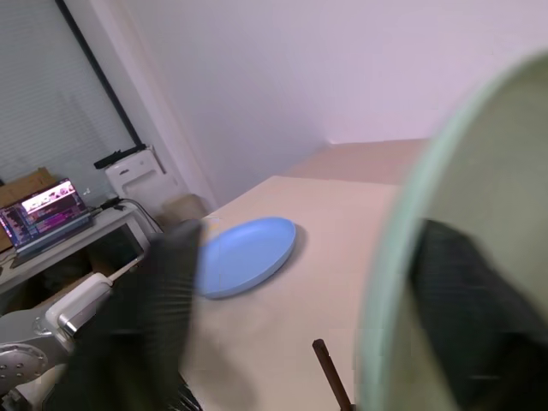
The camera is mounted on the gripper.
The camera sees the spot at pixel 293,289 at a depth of 421 millimetres.
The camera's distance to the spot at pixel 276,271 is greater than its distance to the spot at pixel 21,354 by 156 millimetres.
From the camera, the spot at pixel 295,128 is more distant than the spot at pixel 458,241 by 897 millimetres.
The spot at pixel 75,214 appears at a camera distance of 1526 millimetres.
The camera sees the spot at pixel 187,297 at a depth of 84 millimetres.
